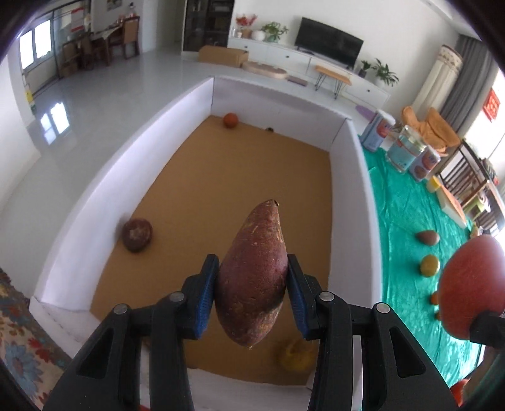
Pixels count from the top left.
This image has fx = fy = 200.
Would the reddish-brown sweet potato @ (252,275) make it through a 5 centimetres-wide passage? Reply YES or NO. YES
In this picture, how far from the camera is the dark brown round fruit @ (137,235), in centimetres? 21.0
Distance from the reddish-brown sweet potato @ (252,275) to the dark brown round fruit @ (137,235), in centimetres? 18.1
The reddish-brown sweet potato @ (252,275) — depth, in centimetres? 9.3
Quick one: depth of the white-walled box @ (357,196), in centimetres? 22.8
